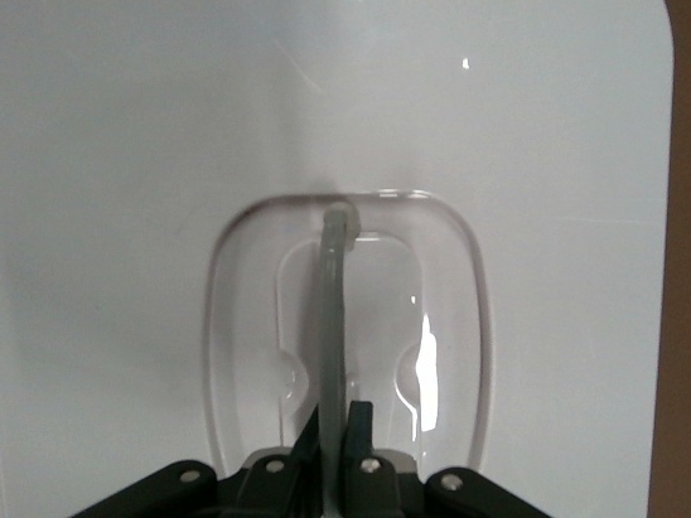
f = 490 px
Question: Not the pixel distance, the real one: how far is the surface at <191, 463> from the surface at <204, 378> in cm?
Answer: 4.2 cm.

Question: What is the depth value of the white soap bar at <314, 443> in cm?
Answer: This image doesn't seem to have a white soap bar in it.

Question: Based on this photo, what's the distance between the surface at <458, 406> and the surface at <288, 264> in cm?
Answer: 7.6 cm.

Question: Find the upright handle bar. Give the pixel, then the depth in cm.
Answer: <332, 322>, 14.8 cm

